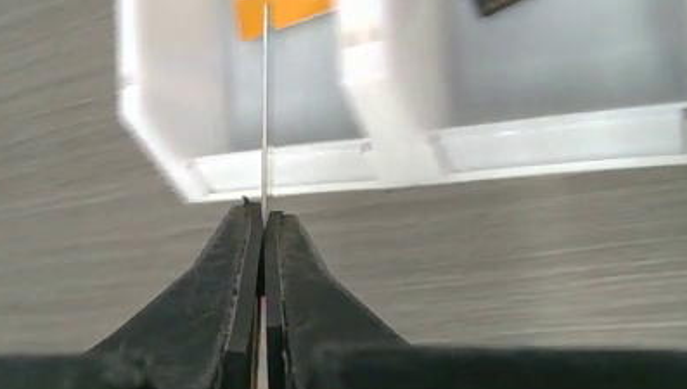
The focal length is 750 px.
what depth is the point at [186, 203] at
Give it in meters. 0.411 meters
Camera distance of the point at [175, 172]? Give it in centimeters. 35.9 centimeters
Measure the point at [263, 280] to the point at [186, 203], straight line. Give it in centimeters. 31.5 centimeters
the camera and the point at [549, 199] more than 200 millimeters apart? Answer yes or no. yes
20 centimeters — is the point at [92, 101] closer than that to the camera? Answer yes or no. no
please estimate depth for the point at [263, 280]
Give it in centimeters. 10.6 centimeters
